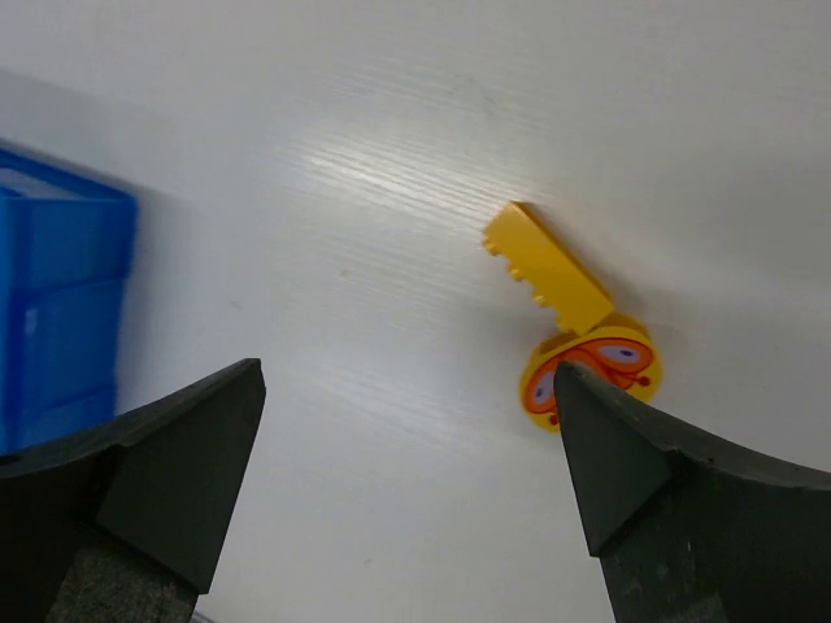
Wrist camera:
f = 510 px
The distance from the camera to the round orange butterfly disc seen at (612, 357) comes out to 21.8cm.
The TCP must translate sideways to align with the round orange butterfly disc seen at (612, 357), by 8.5cm to the right.
